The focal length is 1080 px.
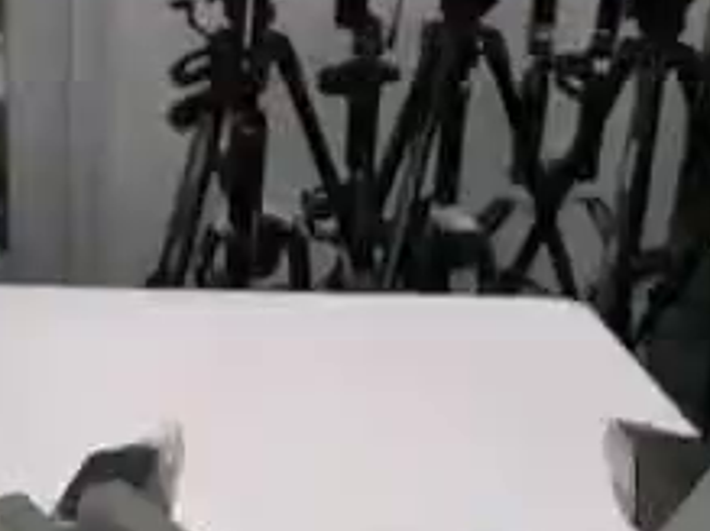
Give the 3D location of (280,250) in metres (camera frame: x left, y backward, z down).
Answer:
(0.088, -1.286, -0.018)

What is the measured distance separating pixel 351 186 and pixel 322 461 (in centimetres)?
84.5

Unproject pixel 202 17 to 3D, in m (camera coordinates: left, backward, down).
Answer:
(0.238, -1.677, -0.388)

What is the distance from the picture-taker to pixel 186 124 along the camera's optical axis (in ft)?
4.166

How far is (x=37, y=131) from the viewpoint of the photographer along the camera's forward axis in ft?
4.055

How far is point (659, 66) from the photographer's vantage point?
54.05 inches

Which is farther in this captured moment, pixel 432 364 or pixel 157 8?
pixel 157 8

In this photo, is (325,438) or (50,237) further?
(50,237)

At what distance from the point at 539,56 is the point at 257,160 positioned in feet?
1.523

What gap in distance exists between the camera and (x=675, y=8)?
135.6 cm

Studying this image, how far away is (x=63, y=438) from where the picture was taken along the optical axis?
53.5 cm

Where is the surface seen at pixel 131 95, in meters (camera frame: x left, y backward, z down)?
(0.355, -1.708, -0.271)

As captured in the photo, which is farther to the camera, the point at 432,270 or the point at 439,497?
the point at 432,270

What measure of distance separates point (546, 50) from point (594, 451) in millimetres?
968

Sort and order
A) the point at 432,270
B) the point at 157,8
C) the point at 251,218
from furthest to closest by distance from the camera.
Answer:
the point at 157,8, the point at 432,270, the point at 251,218

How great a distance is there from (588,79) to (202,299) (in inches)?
36.44

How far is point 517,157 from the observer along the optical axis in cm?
147.5

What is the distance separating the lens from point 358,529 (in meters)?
0.482

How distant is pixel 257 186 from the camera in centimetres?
120.6

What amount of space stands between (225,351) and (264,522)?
185mm

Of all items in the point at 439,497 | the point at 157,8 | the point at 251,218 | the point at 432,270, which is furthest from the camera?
the point at 157,8

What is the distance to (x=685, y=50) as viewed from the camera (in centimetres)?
136.7

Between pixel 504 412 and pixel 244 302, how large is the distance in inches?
8.26
